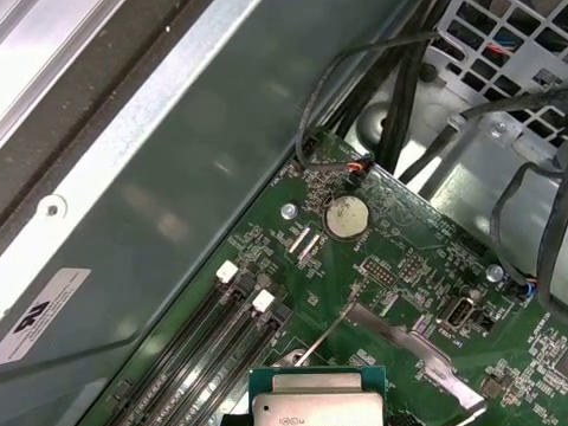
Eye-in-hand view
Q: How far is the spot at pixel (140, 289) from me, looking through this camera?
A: about 169mm
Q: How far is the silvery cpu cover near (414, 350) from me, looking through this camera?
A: about 214mm
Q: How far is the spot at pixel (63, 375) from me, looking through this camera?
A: about 160mm
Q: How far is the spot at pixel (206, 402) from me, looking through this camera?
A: about 213mm
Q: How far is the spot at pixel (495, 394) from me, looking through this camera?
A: about 209mm
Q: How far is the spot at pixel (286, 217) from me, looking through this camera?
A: about 225mm
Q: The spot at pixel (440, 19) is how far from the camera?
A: about 213mm
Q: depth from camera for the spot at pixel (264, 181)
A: about 226mm
